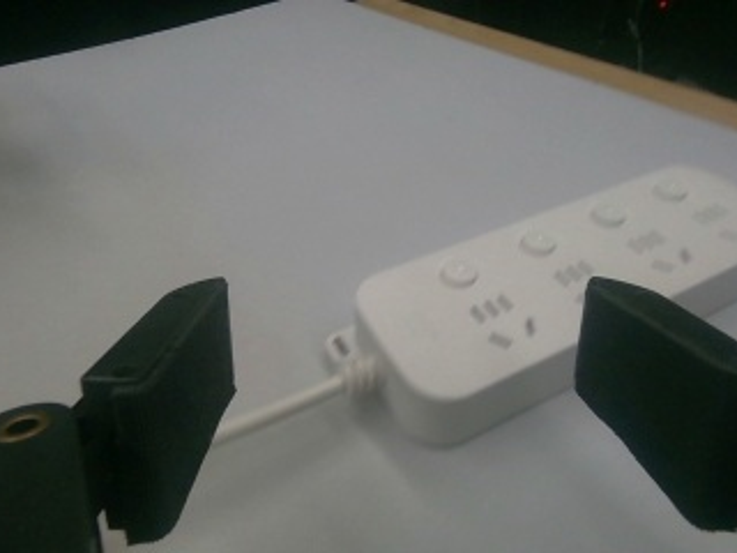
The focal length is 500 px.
Straight-line distance, the surface at (109, 277) to the surface at (540, 328): 8.1 inches.
The distance from the camera to the surface at (109, 277) is 9.9 inches.
From the lens, the surface at (489, 247) is about 8.6 inches away.
From the lens, the surface at (114, 379) is about 2.5 inches away.
